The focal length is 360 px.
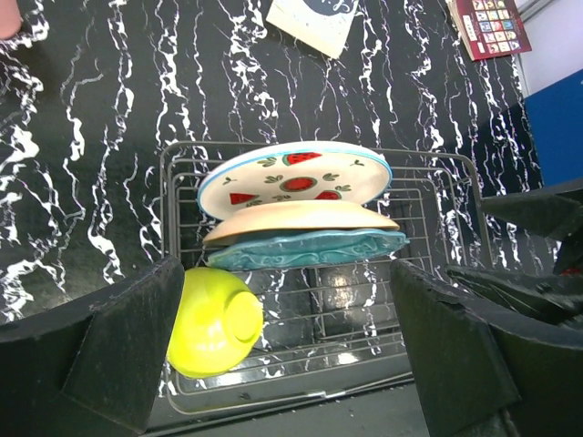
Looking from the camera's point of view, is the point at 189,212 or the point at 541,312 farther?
the point at 189,212

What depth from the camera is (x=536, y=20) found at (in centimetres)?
79.9

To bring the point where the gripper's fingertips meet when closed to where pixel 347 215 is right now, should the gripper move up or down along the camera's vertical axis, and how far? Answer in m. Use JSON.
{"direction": "up", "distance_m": 0.025}

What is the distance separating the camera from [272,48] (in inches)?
21.23

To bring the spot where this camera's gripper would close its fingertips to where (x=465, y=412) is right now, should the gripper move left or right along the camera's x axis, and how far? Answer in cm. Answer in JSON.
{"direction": "right", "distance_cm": 4.5}

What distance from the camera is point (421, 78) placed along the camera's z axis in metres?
0.64

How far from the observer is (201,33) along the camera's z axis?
503mm

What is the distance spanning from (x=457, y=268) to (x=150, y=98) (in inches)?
16.18

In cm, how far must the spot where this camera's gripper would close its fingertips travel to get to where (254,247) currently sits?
13.7

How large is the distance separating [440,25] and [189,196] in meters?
0.60

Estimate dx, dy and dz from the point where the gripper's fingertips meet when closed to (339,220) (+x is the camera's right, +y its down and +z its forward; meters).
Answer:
(0.039, -0.020, 0.135)

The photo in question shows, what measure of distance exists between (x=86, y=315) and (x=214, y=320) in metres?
0.24

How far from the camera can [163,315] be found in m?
0.13

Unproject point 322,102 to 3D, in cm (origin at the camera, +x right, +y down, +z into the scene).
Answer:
(4.5, -18.6, 55.1)

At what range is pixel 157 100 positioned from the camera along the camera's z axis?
1.507 feet

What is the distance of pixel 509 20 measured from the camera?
2.502 ft

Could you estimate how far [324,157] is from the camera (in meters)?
0.33

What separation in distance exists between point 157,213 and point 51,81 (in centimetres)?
20.0

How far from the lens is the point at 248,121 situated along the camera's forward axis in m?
0.50

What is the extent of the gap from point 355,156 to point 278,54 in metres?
0.32

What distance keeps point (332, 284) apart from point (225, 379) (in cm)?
18.3

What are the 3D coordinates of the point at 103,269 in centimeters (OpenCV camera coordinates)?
(-21.4, 5.4, 39.8)

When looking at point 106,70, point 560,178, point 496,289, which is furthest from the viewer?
point 560,178

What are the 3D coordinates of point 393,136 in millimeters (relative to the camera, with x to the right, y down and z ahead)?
(168, -143, 588)

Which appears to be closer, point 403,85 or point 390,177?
point 390,177

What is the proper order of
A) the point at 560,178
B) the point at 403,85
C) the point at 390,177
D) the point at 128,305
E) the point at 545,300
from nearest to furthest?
the point at 128,305 < the point at 545,300 < the point at 390,177 < the point at 403,85 < the point at 560,178

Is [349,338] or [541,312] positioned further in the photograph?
[349,338]
